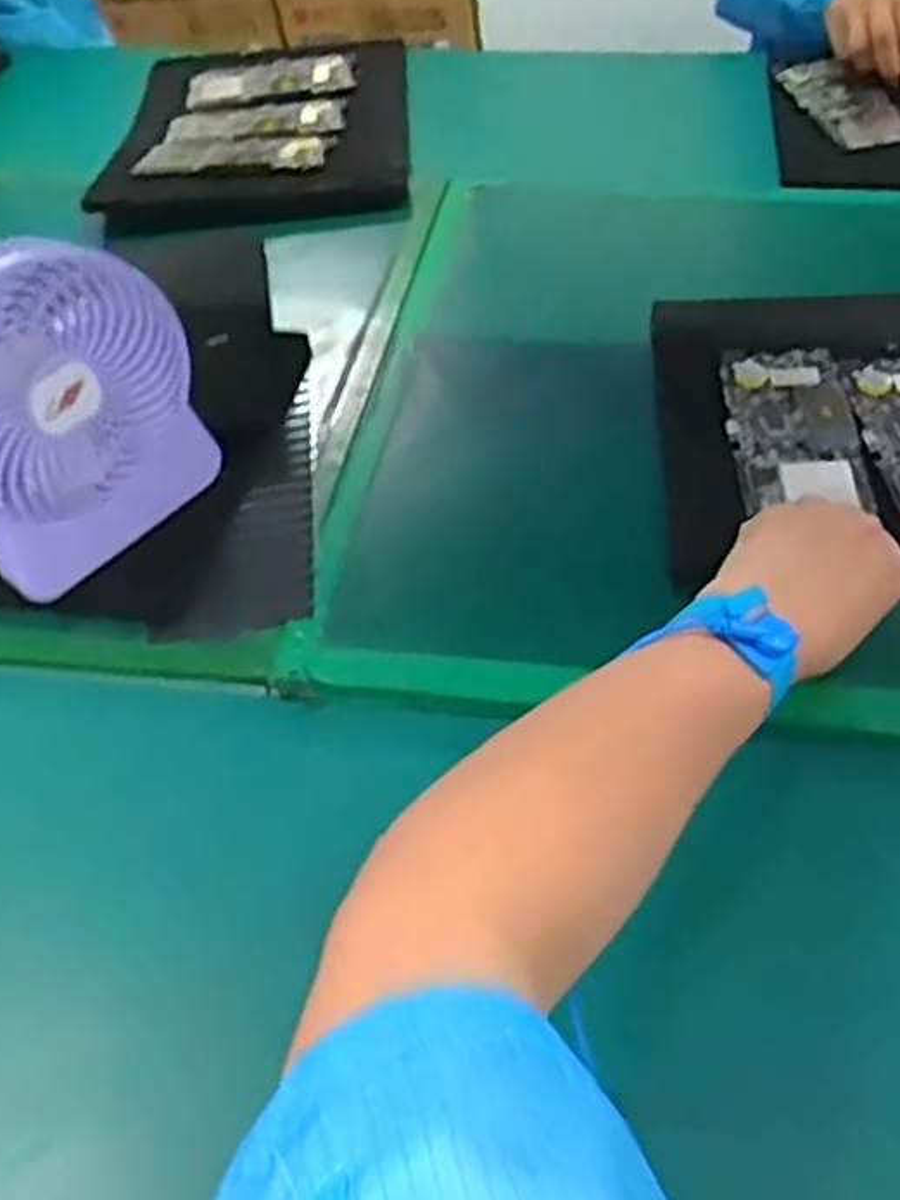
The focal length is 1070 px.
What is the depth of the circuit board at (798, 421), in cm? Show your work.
Edge pixels: (796, 349), (796, 500)
Physical size ≈ 8.8 cm
Size in the image = 500 - 349 = 151 px
Depth = focal length × physical size / size in the image = 1070 × 8.8 / 151 = 62.4 cm
